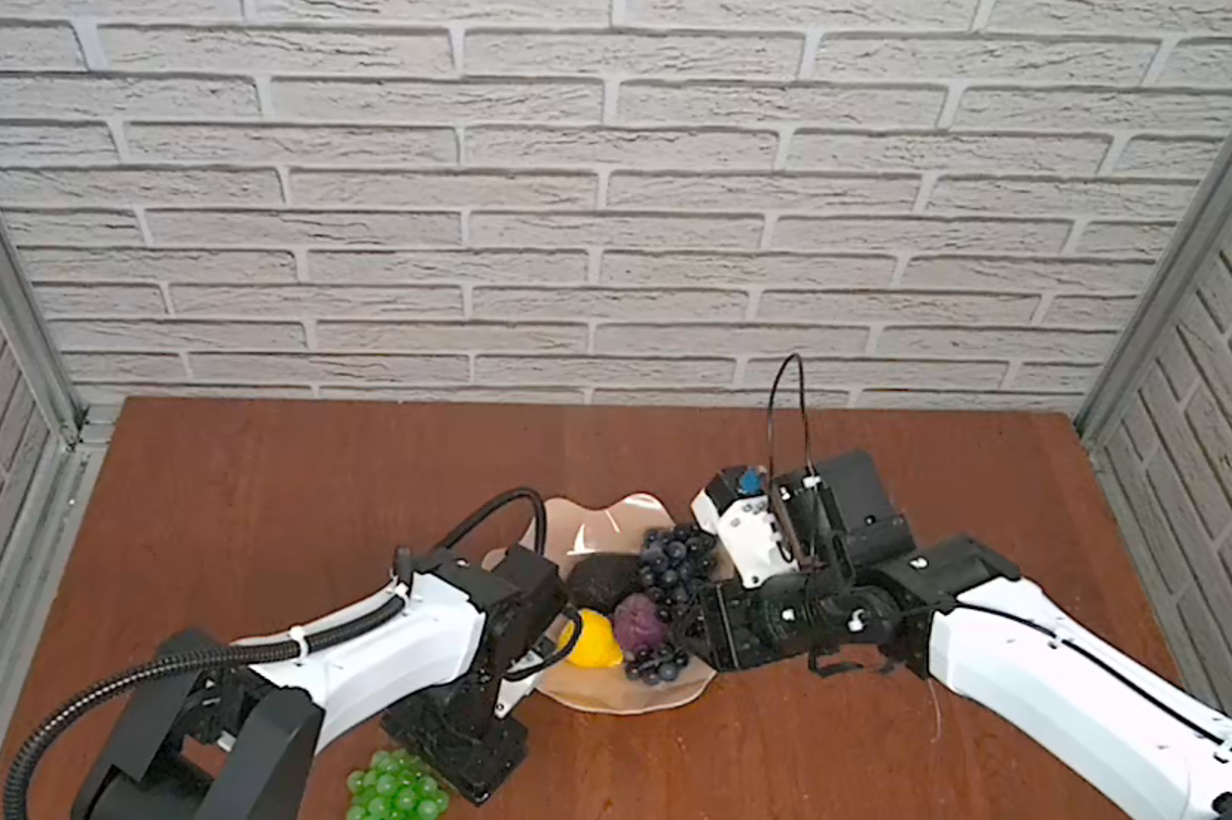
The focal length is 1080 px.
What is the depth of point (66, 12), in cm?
92.7
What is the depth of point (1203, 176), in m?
1.05
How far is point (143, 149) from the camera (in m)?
1.02
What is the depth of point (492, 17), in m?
0.93
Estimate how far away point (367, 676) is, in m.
0.60
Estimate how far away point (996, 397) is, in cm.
127.2
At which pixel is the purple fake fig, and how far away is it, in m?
(638, 621), 1.001 m
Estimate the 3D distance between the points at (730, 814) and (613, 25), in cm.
69.5
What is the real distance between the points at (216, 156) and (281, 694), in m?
0.70
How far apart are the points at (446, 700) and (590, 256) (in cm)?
54.9
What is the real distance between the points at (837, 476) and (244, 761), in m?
0.40
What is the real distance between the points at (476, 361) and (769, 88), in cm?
43.0
